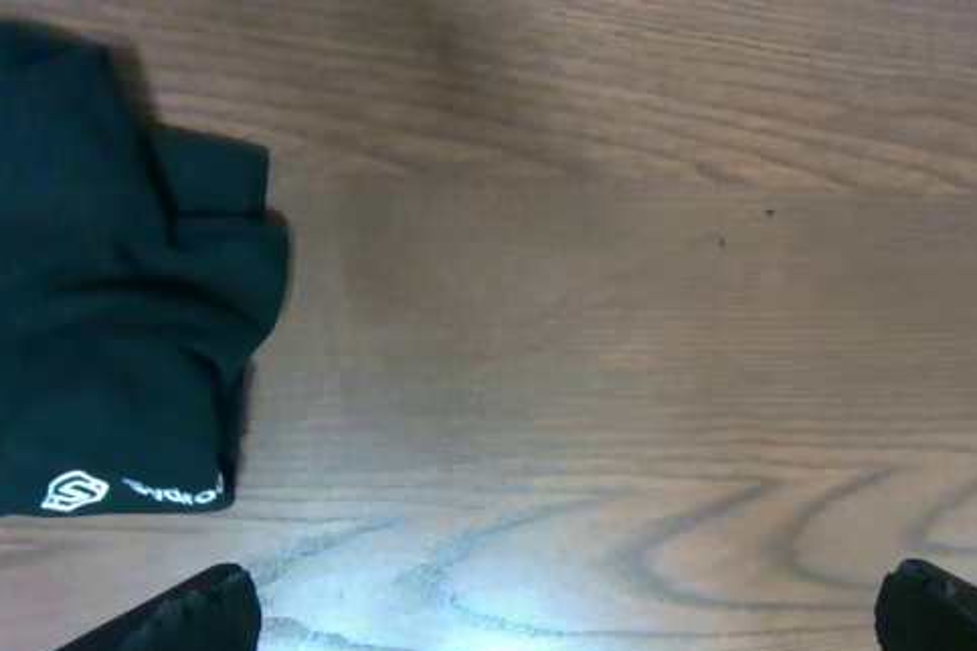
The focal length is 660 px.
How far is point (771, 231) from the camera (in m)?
0.402
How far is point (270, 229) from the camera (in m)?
0.315
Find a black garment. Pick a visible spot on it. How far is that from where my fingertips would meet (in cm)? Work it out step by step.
Where the fingertips would meet: at (564, 596), depth ≈ 9.5 cm
Black garment: at (106, 251), depth ≈ 27.4 cm
Ahead = object depth − fingertip depth = 27.4 − 9.5 = 17.9 cm
Right of the fingertips ≈ -19.5 cm
Down from the fingertips ≈ -8.1 cm
Distance = √(ahead² + right² + down²) = √(17.9² + (-19.5)² + (-8.1)²) = 27.7 cm
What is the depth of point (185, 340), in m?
0.274
